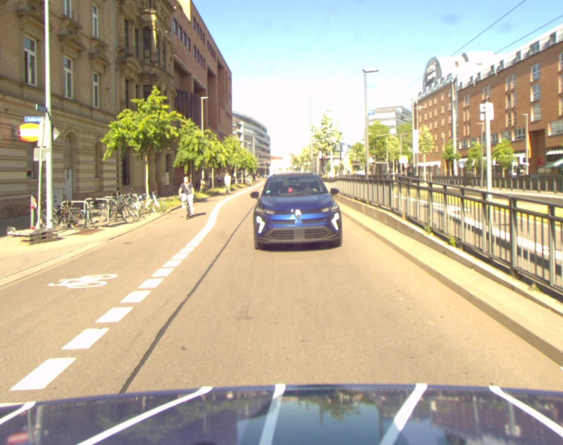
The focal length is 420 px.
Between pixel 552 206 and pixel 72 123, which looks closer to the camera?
pixel 552 206

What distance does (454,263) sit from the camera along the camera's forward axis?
6.45 meters

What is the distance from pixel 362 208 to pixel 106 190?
16.1m

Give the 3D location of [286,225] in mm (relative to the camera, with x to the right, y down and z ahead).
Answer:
(98, 25, 7865)

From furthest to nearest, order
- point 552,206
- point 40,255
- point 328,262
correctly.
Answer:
point 552,206 > point 40,255 > point 328,262

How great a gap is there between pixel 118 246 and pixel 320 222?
5489mm

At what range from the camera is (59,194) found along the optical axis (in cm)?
1828

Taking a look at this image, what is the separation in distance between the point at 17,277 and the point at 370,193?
960 centimetres

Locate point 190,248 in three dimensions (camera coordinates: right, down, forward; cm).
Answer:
(-215, 58, 1001)

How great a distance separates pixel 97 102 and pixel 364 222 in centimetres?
1788

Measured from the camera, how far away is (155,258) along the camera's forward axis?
8992 mm

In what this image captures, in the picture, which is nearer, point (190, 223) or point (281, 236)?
point (281, 236)

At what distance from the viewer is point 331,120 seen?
28366mm

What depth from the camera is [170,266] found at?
8100 millimetres

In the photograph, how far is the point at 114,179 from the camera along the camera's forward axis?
24.7m

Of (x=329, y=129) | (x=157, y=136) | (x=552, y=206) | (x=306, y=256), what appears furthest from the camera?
(x=329, y=129)

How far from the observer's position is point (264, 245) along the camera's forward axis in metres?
7.98

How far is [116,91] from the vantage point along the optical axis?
24.8 metres

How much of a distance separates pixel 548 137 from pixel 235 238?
56853 millimetres

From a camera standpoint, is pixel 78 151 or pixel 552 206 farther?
pixel 78 151

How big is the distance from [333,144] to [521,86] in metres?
45.3

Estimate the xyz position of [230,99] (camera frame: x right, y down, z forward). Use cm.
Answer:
(-926, -2252, 7390)

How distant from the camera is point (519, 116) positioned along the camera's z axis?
60.0 m
